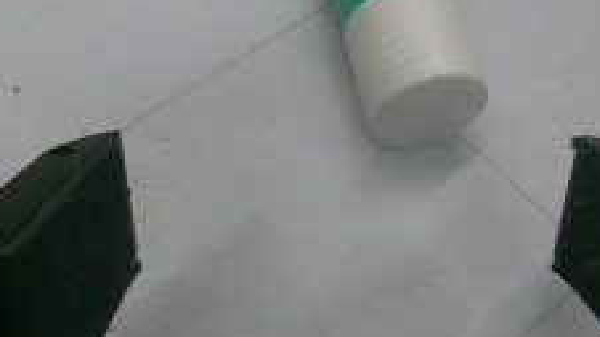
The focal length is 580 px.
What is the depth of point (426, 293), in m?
0.116
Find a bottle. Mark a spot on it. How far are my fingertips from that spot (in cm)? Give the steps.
Where the fingertips would meet: at (333, 198), depth ~ 10.8 cm
Bottle: at (415, 65), depth ~ 11.3 cm
Ahead = object depth - fingertip depth = 11.3 - 10.8 = 0.5 cm
Right of the fingertips ~ 1.6 cm
Down from the fingertips ~ -2.6 cm
Total distance = sqrt(ahead**2 + right**2 + down**2) = sqrt(0.5**2 + 1.6**2 + (-2.6)**2) = 3.1 cm
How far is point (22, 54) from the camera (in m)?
0.144
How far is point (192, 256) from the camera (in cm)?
12.0
